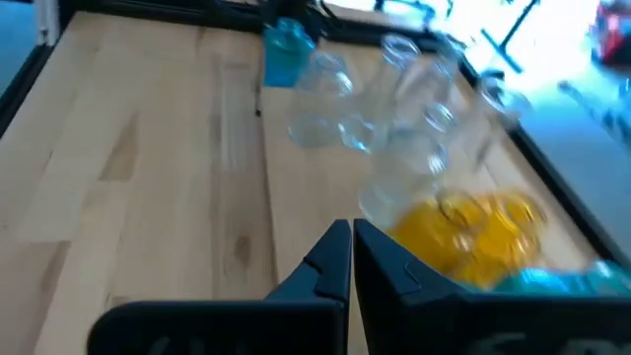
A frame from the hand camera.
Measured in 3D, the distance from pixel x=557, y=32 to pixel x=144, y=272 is 434 cm.
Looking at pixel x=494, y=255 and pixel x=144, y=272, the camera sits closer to pixel x=494, y=255.
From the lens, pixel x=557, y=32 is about 334 cm away.
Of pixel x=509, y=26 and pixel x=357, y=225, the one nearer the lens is pixel x=357, y=225.
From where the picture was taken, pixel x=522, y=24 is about 319 cm away.
